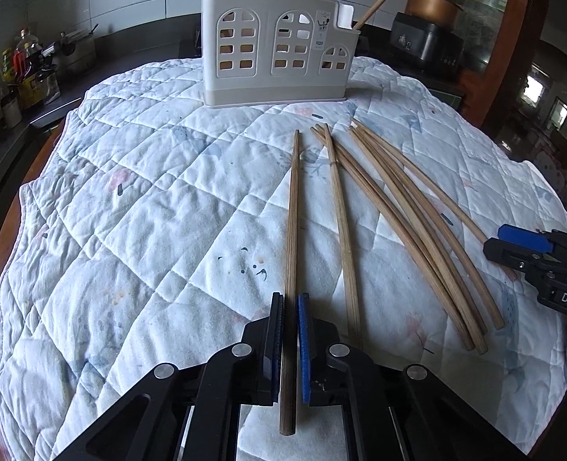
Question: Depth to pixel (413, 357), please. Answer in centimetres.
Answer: About 11.2 centimetres from the camera.

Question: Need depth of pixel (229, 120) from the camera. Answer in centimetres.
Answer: The camera is 24.4 centimetres from pixel (229, 120).

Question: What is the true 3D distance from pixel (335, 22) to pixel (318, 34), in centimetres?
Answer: I'd say 2.7 centimetres.

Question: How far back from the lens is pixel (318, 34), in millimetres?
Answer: About 222 millimetres from the camera.

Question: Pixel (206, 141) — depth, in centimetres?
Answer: Depth: 21.6 centimetres.

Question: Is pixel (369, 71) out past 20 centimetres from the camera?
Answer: yep

